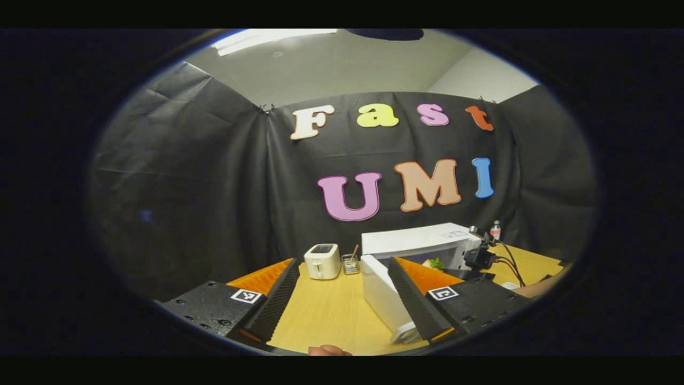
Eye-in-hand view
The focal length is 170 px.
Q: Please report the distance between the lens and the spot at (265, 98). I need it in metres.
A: I'd say 1.297 meters.
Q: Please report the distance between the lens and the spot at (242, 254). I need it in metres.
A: I'd say 0.641 meters.
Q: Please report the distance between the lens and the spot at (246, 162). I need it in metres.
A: I'd say 0.771 meters.
